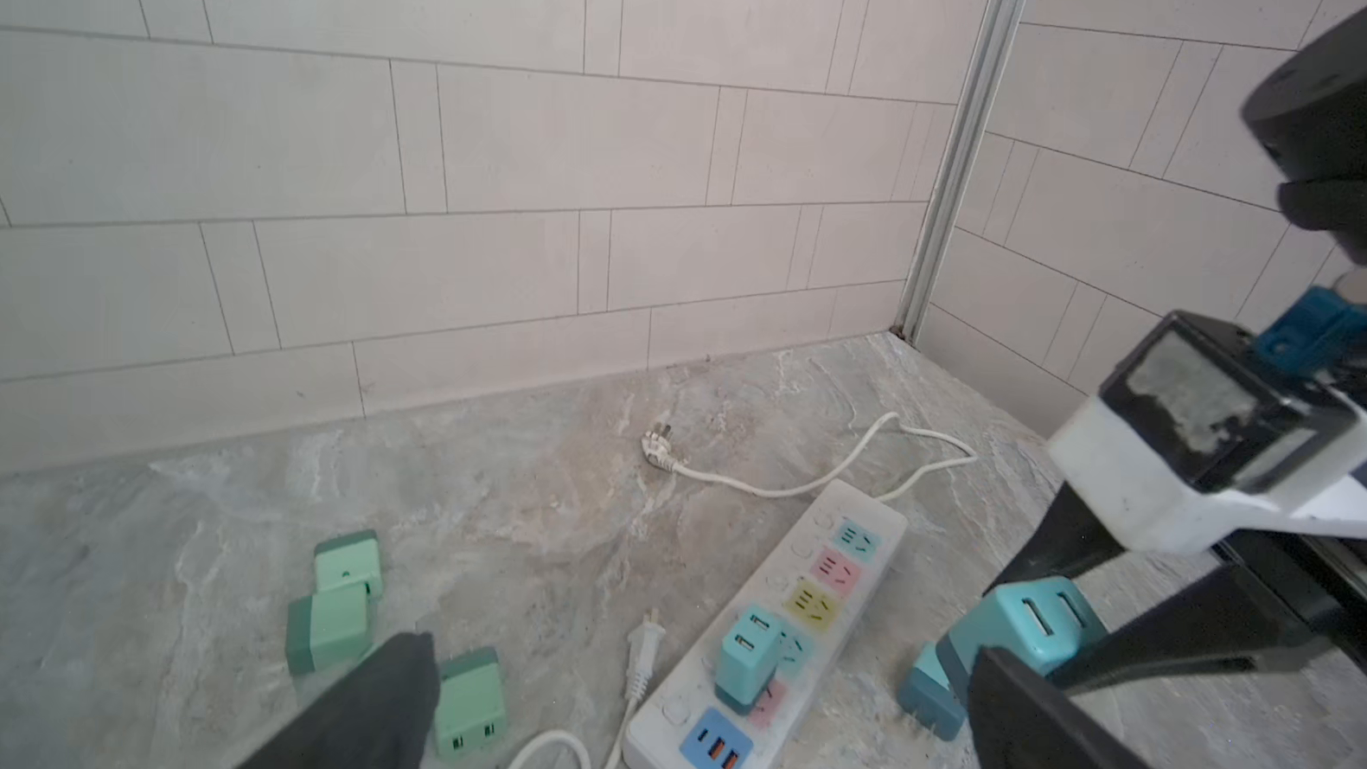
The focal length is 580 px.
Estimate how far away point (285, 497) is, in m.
0.491
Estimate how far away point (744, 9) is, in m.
0.628
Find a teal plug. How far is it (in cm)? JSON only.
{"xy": [751, 648], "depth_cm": 34.8}
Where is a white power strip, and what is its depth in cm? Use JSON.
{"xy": [814, 583], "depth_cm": 44.3}
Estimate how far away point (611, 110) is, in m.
0.612
